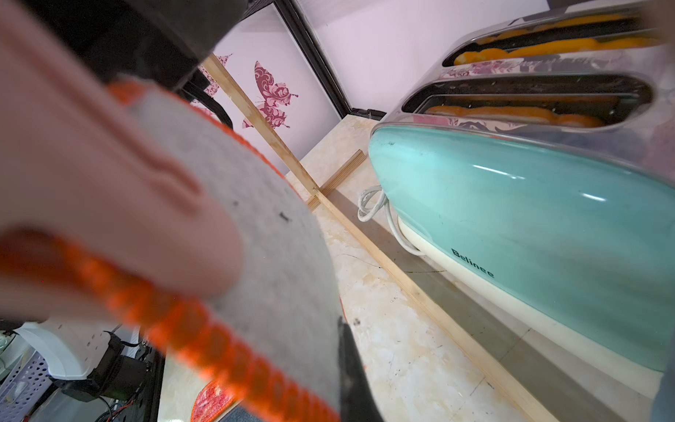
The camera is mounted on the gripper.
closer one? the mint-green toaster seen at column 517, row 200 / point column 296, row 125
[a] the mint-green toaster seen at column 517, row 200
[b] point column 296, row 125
a
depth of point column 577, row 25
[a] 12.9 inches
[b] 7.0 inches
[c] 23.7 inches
b
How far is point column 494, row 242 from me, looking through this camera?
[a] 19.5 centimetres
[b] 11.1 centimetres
a
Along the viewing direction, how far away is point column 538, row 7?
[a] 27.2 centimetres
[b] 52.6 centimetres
a
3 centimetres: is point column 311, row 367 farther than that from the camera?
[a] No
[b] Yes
b
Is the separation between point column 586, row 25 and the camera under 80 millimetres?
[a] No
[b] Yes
a
